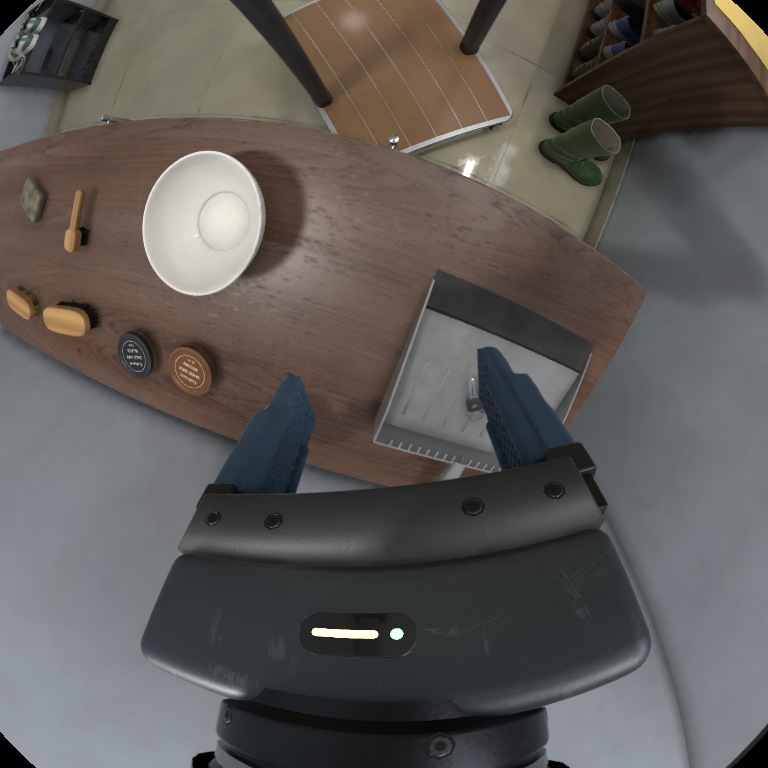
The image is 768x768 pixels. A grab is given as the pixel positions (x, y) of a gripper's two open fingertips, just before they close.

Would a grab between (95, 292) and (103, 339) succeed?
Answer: No

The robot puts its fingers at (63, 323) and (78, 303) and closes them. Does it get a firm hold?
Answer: No

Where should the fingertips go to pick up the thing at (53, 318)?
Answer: [[70, 290], [79, 338]]

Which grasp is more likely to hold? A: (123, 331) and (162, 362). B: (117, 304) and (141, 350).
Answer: A

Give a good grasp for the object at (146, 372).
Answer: [[127, 326], [155, 375]]

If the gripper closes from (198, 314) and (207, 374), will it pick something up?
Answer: No

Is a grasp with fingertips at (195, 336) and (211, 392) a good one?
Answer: Yes

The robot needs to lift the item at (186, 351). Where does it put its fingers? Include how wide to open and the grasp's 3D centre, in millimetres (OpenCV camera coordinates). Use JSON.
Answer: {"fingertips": [[177, 341], [215, 389]], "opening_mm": 90, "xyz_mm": [-266, -26, 387]}

